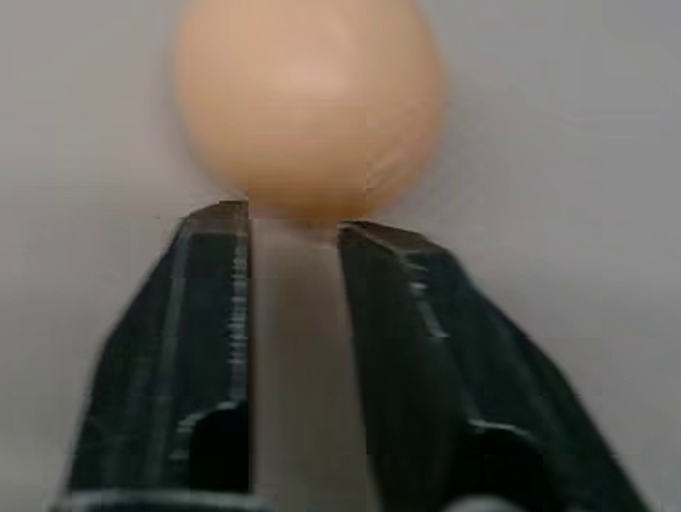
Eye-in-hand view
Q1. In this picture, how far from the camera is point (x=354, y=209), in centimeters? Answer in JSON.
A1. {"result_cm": 10.1}

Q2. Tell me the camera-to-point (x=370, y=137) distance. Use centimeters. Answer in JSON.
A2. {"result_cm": 10.0}

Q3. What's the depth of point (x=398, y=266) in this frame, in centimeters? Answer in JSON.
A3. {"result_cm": 7.8}

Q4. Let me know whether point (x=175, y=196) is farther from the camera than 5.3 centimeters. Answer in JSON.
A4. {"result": true}

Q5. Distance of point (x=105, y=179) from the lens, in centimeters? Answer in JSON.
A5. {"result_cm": 12.1}

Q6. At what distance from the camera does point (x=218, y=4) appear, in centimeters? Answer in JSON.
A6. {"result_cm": 10.1}

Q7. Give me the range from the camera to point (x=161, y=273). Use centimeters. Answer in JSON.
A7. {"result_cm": 7.2}

